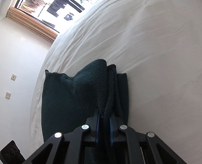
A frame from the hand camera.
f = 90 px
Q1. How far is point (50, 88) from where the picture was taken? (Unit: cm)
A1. 19.0 centimetres

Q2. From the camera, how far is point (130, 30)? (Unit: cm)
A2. 17.9 centimetres

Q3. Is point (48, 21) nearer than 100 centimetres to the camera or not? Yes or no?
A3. no

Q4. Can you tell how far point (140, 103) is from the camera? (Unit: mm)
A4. 110 millimetres

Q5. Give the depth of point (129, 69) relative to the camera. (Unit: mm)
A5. 142 millimetres

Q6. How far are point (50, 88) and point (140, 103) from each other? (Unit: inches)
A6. 7.5 inches

